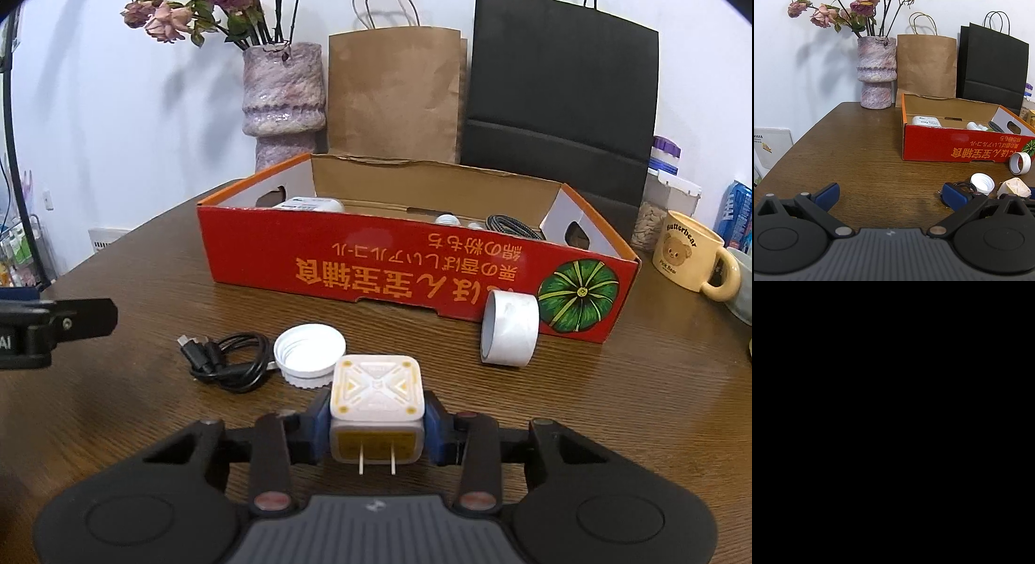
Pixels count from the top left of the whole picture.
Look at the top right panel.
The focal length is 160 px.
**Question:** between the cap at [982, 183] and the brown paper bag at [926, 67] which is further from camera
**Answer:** The brown paper bag

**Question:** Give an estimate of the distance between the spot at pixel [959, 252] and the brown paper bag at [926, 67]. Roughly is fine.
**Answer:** 0.54 m

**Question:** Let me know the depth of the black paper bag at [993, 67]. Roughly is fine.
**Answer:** 0.42 m

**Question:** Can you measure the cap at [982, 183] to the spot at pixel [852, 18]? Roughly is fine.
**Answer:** 0.54 m

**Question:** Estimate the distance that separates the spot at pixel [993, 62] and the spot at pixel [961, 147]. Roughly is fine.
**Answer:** 0.37 m

